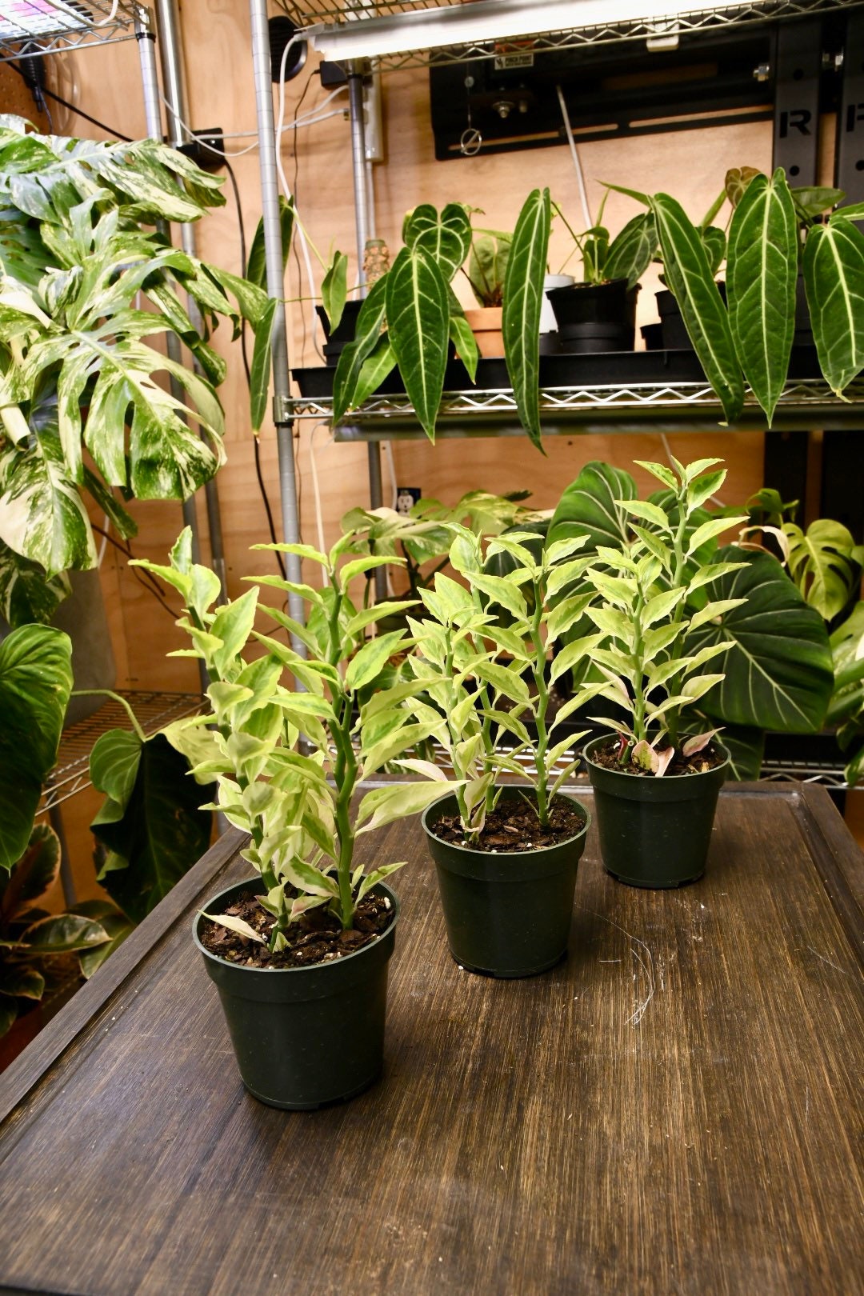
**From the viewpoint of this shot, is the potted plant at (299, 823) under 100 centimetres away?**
Yes

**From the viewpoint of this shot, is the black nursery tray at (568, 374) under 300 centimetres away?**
Yes

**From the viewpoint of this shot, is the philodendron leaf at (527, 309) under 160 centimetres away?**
Yes

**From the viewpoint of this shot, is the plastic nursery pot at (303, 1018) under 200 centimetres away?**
Yes

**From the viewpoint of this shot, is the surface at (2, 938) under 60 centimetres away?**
No

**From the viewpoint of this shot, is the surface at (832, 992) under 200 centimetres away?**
Yes

